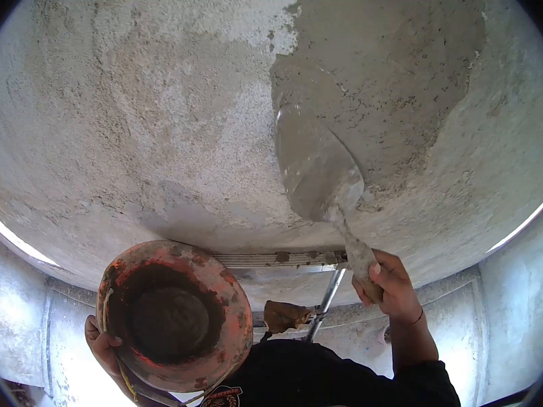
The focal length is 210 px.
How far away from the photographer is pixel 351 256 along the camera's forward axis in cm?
23.5

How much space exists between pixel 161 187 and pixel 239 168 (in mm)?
113

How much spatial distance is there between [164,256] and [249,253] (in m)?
0.182

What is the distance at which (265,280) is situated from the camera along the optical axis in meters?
0.681

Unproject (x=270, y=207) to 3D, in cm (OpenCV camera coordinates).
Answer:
(-0.1, 0.5, 29.7)

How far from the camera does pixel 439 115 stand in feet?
0.516

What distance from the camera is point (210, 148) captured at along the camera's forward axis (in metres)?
0.201

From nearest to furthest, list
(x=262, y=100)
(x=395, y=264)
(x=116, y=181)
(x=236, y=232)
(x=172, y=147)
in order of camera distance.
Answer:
(x=262, y=100) < (x=172, y=147) < (x=116, y=181) < (x=395, y=264) < (x=236, y=232)

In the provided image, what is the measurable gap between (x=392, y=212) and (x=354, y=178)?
16.4 cm

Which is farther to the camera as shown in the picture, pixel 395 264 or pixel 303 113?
pixel 395 264

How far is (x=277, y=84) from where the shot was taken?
0.147 meters

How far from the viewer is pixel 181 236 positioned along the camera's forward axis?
36.6 cm

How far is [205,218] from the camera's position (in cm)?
32.2

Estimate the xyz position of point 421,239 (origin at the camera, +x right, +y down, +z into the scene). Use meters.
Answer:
(0.438, 0.105, 0.486)

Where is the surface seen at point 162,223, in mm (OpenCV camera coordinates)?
(-190, 35, 330)

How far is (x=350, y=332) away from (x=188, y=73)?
2.327m

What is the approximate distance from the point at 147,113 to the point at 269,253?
372 mm

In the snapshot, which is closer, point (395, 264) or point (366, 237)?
point (395, 264)

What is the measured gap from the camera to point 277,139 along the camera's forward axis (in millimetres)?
186

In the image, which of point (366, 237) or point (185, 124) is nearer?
point (185, 124)

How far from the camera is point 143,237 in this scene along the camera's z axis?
37.3cm

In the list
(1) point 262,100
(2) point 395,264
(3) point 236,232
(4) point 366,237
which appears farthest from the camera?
(4) point 366,237

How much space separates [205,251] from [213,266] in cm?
3.7
